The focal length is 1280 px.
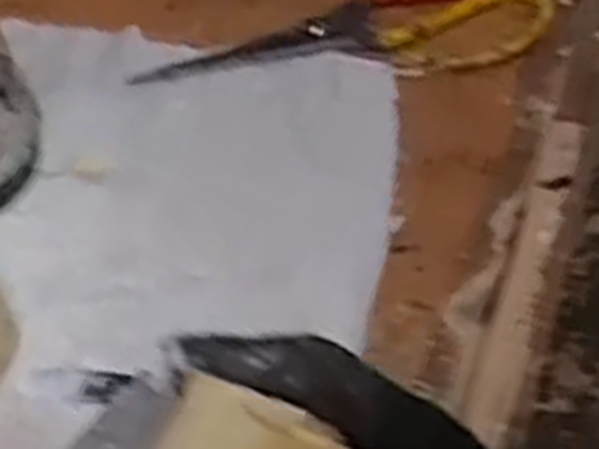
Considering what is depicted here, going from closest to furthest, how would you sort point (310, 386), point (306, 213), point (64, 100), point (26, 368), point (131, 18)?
1. point (310, 386)
2. point (26, 368)
3. point (306, 213)
4. point (64, 100)
5. point (131, 18)

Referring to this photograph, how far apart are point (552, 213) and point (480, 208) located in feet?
0.115

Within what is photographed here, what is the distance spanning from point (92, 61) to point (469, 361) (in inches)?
11.94

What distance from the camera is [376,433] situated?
15.35 inches

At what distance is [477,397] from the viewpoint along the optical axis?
1.861 feet

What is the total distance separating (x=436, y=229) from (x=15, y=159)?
0.221m

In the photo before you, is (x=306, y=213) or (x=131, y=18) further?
(x=131, y=18)

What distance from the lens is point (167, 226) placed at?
640 mm

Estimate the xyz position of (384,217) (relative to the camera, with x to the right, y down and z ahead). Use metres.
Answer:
(0.043, -0.003, 0.652)

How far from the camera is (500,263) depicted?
2.017ft

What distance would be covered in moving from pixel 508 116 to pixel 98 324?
0.242 metres

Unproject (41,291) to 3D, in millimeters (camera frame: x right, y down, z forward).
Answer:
(-125, 32, 621)

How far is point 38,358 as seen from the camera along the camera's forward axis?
593 millimetres

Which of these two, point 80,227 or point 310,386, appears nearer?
point 310,386

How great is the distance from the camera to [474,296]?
60.4 centimetres

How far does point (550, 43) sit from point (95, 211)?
0.269 meters

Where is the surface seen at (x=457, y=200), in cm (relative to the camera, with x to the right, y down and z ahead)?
(7.9, -1.2, 64.0)

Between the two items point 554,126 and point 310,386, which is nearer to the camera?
point 310,386

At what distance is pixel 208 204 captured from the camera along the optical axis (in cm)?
65.1

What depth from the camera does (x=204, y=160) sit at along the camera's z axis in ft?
2.200

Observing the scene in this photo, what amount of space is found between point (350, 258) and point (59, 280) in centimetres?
14.3

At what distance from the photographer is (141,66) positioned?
0.733 m

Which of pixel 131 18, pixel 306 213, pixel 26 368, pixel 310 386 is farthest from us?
pixel 131 18
